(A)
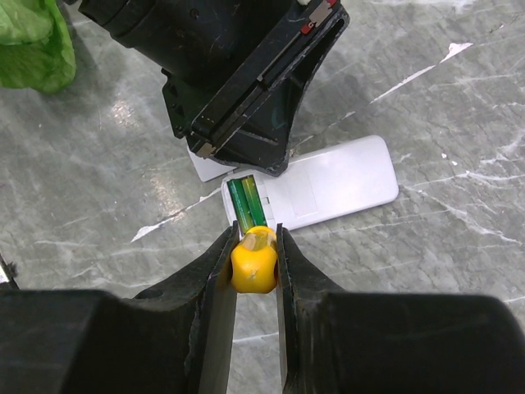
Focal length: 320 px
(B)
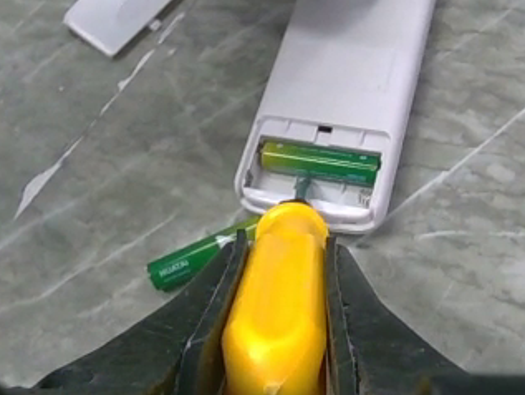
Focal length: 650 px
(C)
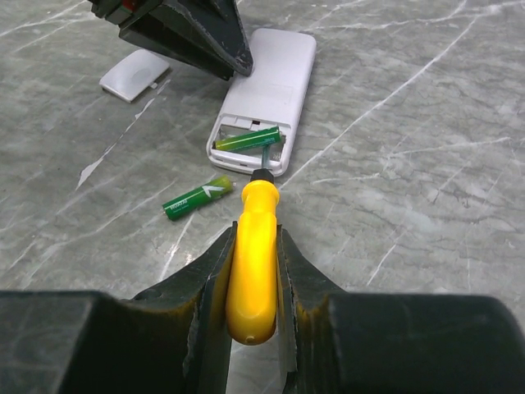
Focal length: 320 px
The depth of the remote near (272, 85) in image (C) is 0.230 m.
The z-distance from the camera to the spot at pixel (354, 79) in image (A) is 0.268 m.
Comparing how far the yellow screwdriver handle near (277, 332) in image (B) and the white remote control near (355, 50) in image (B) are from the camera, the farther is the white remote control.
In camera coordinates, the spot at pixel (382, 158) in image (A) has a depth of 0.248 m.
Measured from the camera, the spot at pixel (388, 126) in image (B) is 0.227 m away.
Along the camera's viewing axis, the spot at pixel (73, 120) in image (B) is 0.274 m out.
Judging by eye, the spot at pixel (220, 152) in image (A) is 0.189 m from the camera.
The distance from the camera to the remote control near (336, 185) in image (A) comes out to 0.248 m.
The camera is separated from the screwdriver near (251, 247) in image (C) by 0.121 m.
